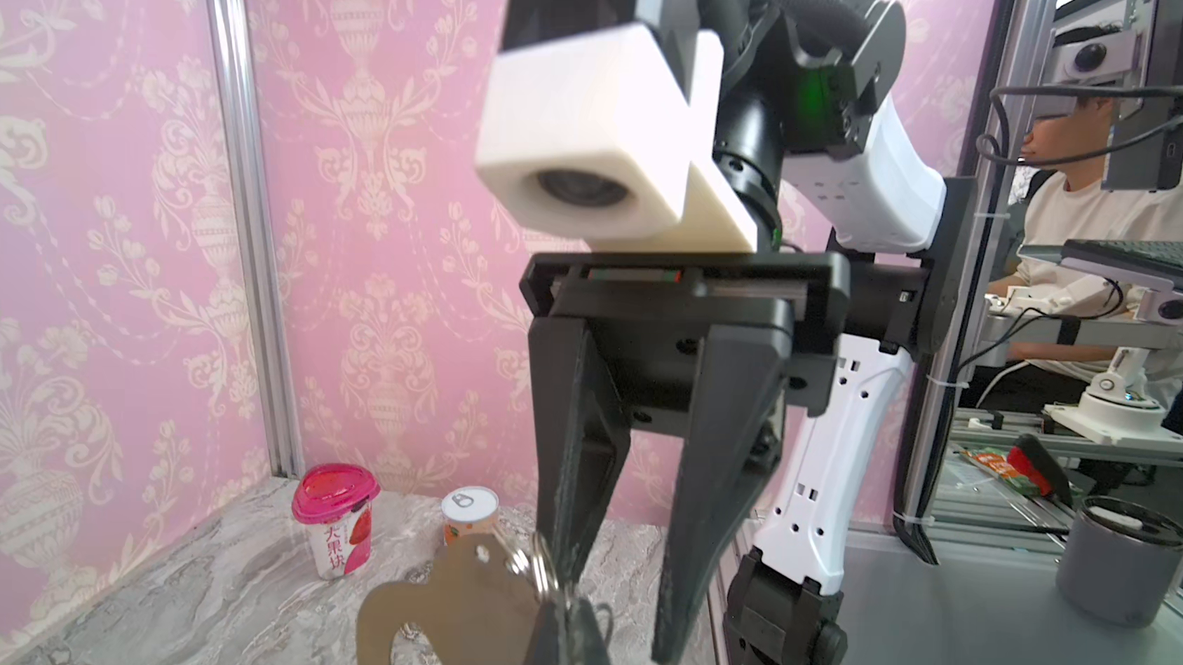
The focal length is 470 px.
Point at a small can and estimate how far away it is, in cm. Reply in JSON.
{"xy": [472, 502], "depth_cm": 63.5}
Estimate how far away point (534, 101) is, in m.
0.079
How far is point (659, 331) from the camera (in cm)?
14.0
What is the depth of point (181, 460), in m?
0.675
